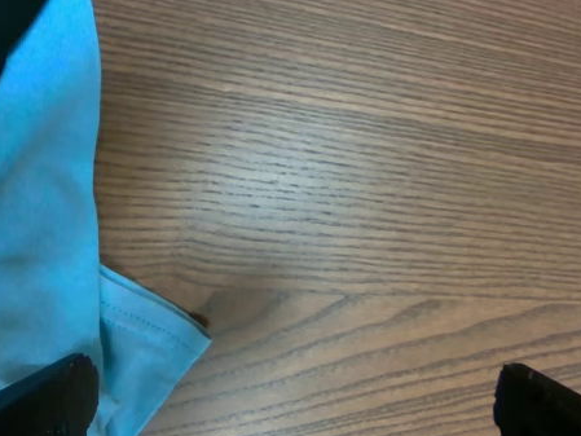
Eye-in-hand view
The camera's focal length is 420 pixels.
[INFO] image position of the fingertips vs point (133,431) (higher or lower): Higher.
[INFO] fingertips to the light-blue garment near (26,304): 124 millimeters.
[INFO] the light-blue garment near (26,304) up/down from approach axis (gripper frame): 25 millimeters down.
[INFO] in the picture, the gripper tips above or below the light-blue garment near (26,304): Below.
